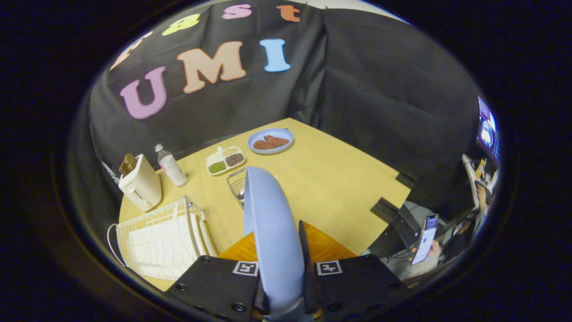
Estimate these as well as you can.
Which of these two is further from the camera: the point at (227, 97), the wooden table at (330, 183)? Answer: The more distant is the point at (227, 97).
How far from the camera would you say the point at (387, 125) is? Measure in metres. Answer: Approximately 0.703 metres.
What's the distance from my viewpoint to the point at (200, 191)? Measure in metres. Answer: About 0.436 metres.
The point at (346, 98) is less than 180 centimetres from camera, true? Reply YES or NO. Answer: YES
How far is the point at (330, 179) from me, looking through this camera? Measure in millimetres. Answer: 436 millimetres.
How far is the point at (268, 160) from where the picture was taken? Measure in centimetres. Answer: About 54.2 centimetres from the camera.
